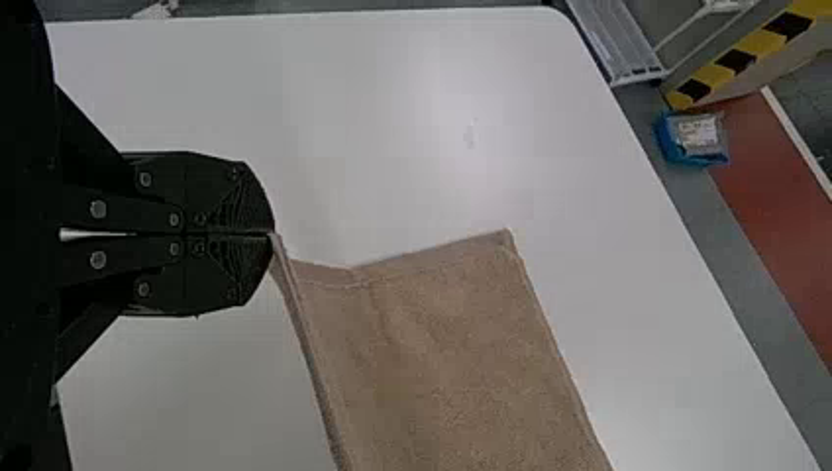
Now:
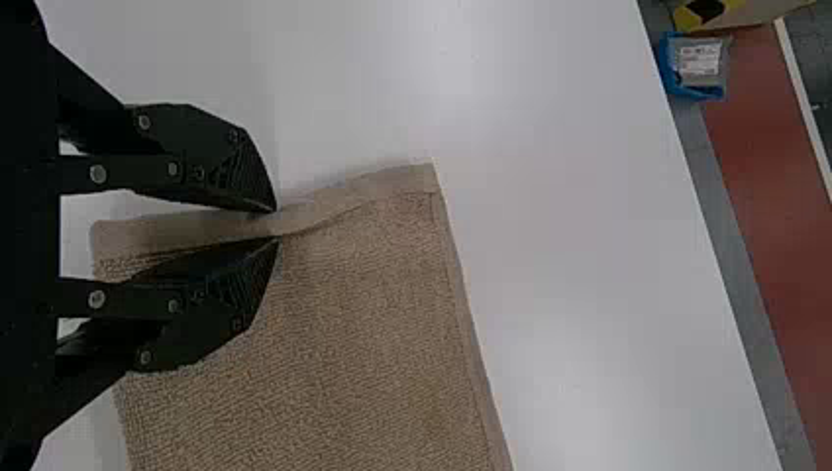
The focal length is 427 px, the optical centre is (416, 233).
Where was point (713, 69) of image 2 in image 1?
[712, 139]
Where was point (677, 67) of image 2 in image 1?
[680, 140]
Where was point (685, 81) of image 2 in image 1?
[689, 151]
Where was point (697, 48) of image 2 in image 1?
[694, 123]
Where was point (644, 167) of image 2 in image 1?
[663, 250]
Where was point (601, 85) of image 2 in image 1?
[625, 201]
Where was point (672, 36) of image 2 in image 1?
[669, 115]
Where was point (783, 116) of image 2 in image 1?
[790, 170]
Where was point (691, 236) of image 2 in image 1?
[706, 293]
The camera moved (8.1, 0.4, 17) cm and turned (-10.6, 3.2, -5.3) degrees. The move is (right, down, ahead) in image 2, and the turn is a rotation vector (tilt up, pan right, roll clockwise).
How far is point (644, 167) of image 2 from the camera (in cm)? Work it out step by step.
In image 1: (663, 250)
Lens distortion: small
Without the rotation = (663, 250) rotated by (10.6, -3.2, 5.3) degrees = (634, 193)
Parallax in y = 193 - 167 = 26 px
Pixels from centre = 193 - 233 = -40 px
Depth = (focal length × move down - pixels from centre × move ahead) / parallax = (427 × 0.4 - (-40) × 17) / 26 = (170.8 - (-680)) / 26 = 850.8 / 26 = 32.7 cm
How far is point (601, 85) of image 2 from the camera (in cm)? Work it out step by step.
In image 1: (625, 201)
Lens distortion: small
Without the rotation = (625, 201) rotated by (10.6, -3.2, 5.3) degrees = (607, 140)
Parallax in y = 140 - 85 = 55 px
Pixels from centre = 140 - 233 = -93 px
Depth = (focal length × move down - pixels from centre × move ahead) / parallax = (427 × 0.4 - (-93) × 17) / 55 = (170.8 - (-1581)) / 55 = 1751.8 / 55 = 31.9 cm
